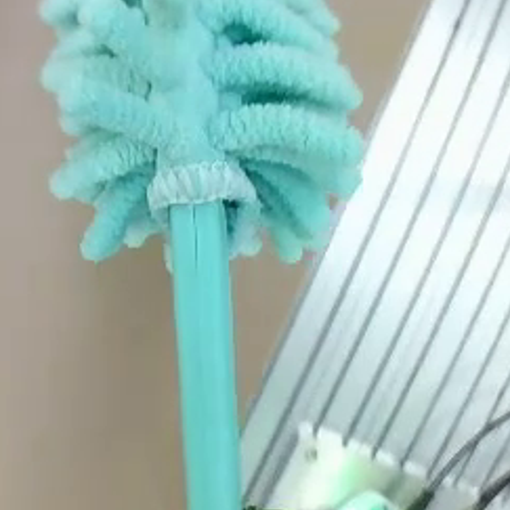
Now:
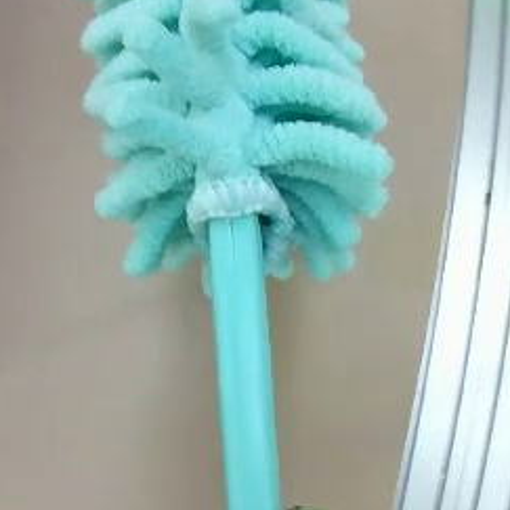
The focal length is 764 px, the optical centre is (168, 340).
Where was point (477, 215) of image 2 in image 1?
[442, 37]
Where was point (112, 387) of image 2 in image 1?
hidden
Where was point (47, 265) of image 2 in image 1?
out of view
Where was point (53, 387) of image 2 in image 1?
[16, 83]
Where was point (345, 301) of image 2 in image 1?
hidden
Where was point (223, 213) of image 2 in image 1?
moved
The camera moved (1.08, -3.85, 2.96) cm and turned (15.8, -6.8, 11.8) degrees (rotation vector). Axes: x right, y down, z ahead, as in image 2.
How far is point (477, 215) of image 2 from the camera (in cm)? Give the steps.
In image 1: (442, 37)
Lens distortion: too large to triangulate
Depth by eye ≈ 56.0 cm
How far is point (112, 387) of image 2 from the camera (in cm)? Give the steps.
In image 1: hidden, so can't triangulate
Depth by eye ≈ 41.6 cm
